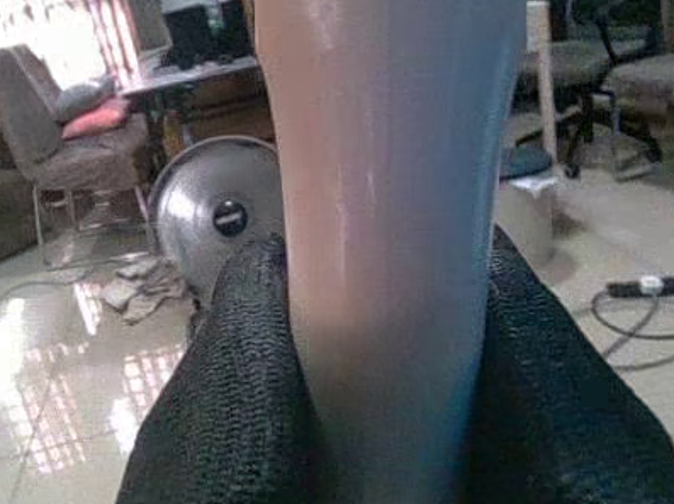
[request] what is distance of the surface at (498,367) to the camera
A rough figure will do.
[reply] Depth: 0.07 m.
[request] Checking: how far is the surface at (348,340) from my camera right now? A rough figure will do.
[reply] About 0.07 m from the camera.
[request] Depth to the surface at (267,48), please. A rough figure will do.
[reply] About 0.06 m from the camera.
[request] Is the surface at (428,501) less than 0.04 m away from where the picture was taken?
[reply] no
[request] Give me the range from the camera to the surface at (206,341). A rough figure will do.
[reply] Estimated at 0.07 m.
[request] Tell me how far into the scene the surface at (323,314) sits, measured from the camera. A rough figure will do.
[reply] The camera is 0.07 m from the surface at (323,314).
[request] How far away from the viewer does the surface at (393,470) sit? A rough figure will do.
[reply] About 0.07 m.
